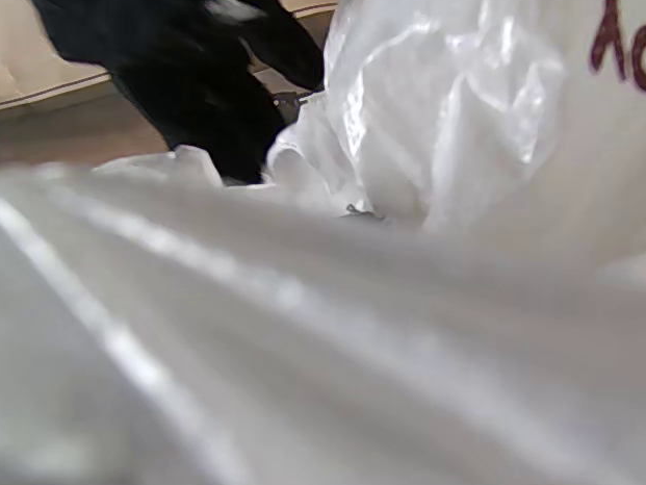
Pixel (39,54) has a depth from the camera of 89.0 cm.
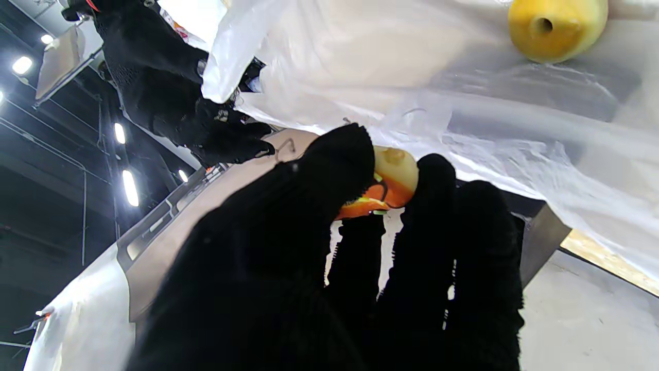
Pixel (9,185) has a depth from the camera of 287.5 cm.
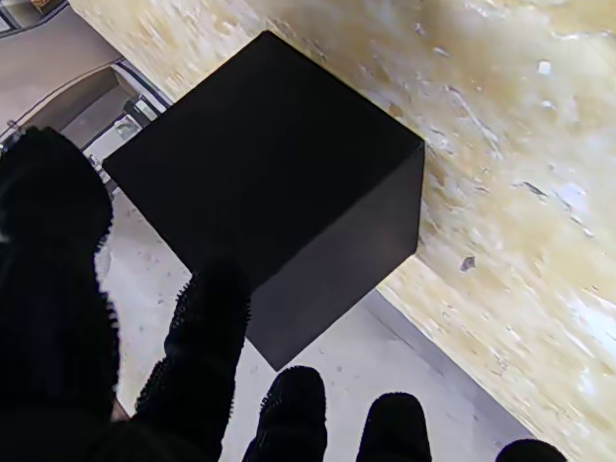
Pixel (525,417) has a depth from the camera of 51.9 cm.
